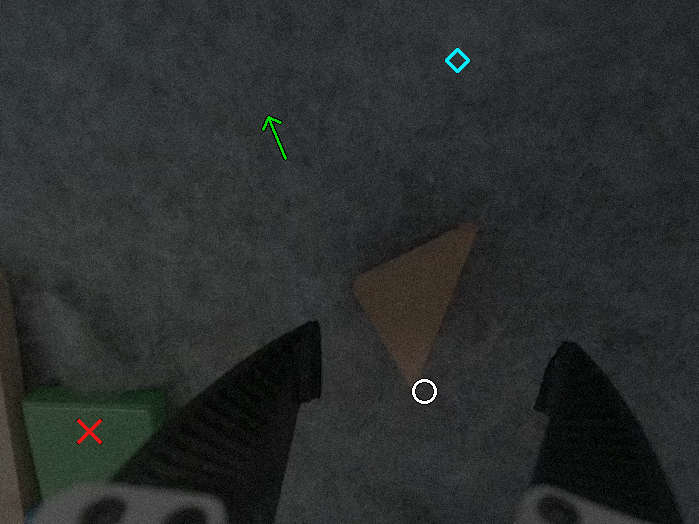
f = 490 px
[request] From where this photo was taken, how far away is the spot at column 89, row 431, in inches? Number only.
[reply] 5.3
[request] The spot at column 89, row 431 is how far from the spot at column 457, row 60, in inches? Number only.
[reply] 5.3
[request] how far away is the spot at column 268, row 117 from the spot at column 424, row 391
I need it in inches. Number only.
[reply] 3.4
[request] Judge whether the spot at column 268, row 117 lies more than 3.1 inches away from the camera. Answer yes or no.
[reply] Yes.
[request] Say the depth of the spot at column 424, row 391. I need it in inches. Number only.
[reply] 5.6
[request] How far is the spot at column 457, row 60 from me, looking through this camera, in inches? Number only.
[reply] 4.6
